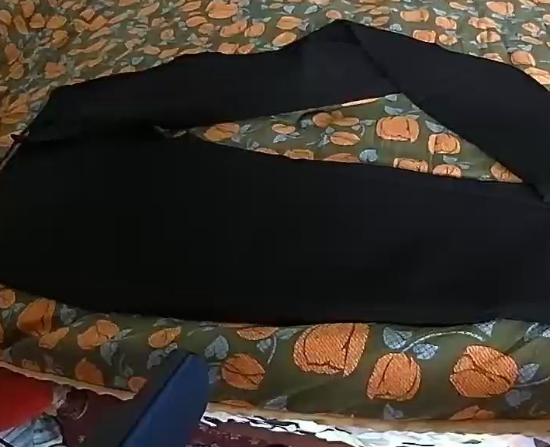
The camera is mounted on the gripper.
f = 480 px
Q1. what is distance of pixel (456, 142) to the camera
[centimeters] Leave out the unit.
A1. 42.7

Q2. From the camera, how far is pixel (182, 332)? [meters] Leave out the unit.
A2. 0.340

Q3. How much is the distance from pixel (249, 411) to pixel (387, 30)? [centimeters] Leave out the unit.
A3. 47.3

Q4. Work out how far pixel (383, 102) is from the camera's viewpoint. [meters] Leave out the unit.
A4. 0.501

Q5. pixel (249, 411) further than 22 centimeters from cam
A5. yes

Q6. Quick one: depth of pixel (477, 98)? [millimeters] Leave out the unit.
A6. 456

